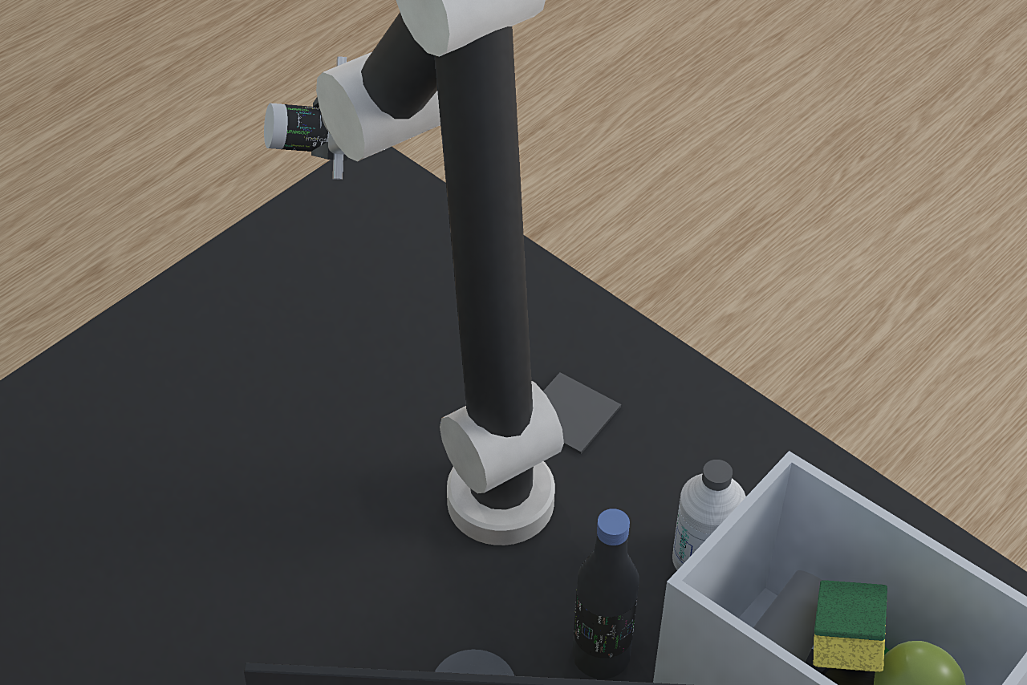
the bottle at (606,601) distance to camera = 1.7 m
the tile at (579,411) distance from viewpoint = 2.1 m
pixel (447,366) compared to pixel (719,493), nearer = pixel (719,493)
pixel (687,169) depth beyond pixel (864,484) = 1.3 m
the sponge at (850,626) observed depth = 1.6 m
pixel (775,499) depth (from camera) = 1.8 m
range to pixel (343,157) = 1.9 m
